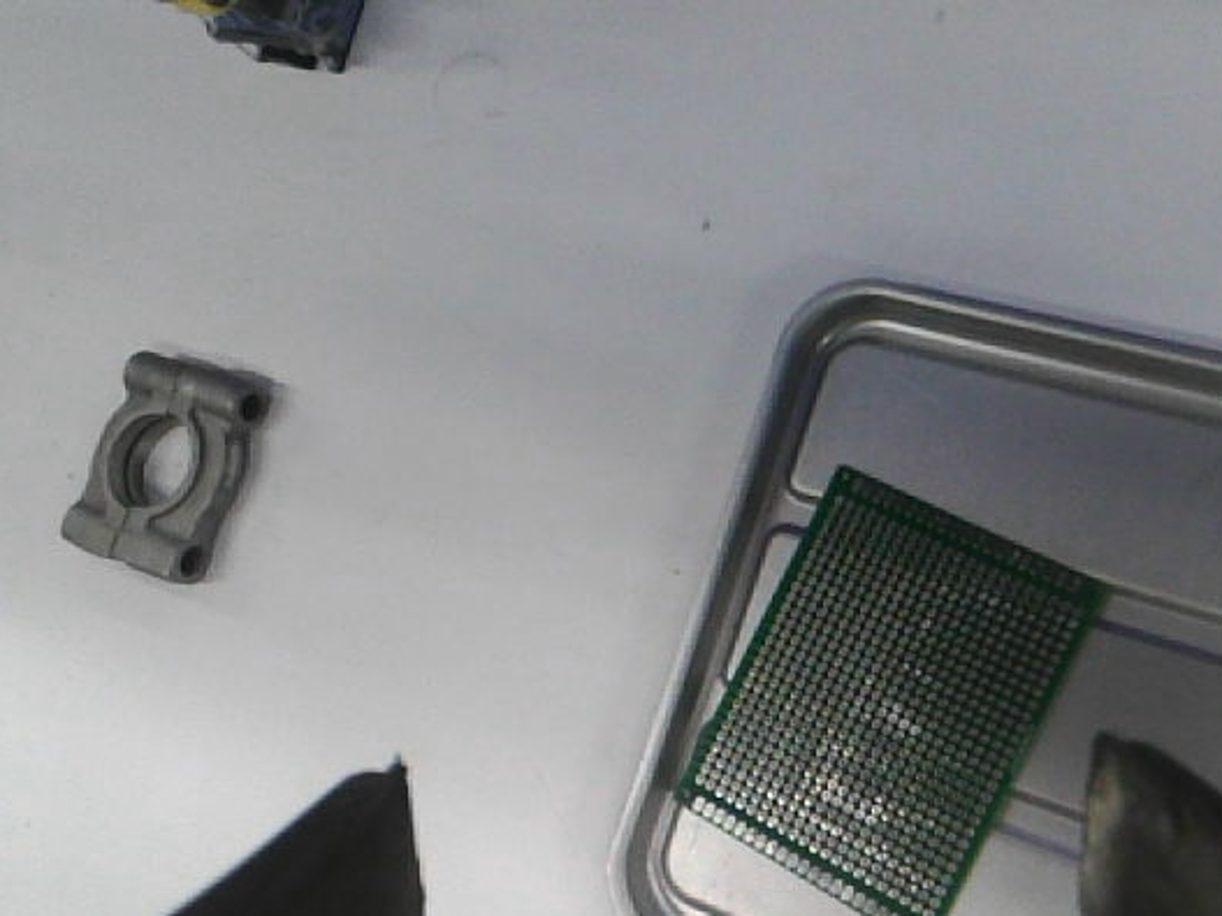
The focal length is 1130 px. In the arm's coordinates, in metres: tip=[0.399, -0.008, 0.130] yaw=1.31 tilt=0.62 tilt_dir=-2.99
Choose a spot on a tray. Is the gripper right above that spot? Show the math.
Tray: pixel (968, 337)
Where the gripper would land: (902, 802)
Offset right in the image: about 0.018 m
Offset up in the image: about 0.090 m
Image right, in the arm's axes = (cos(yaw), sin(yaw)) = (cos(1.31), sin(1.31)) = (0.258, 0.966)
Image up, in the arm's axes = (-sin(yaw), cos(yaw)) = (-0.966, 0.258)
Move = offset right * image right + offset up * image up = 0.018 * (0.258, 0.966) + 0.090 * (-0.966, 0.258) = (-0.082, 0.041) m
New position = tip + move = (0.399, -0.008) + (-0.082, 0.041) = (0.317, 0.033) m
Length of the move = sqrt((-0.082)^2 + 0.041^2) = 0.092 m
Lined up (within 0.02 m)? 0.092 >= 0.02, so no
